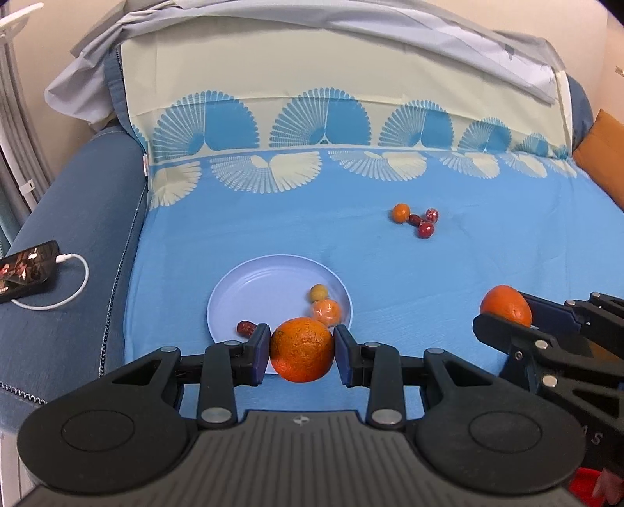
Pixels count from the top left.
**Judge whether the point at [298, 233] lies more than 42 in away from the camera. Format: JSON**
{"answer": false}

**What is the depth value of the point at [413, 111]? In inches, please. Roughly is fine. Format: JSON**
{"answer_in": 28}

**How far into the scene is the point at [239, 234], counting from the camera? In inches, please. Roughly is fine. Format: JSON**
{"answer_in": 21}

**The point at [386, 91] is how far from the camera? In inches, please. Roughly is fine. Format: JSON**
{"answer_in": 26}

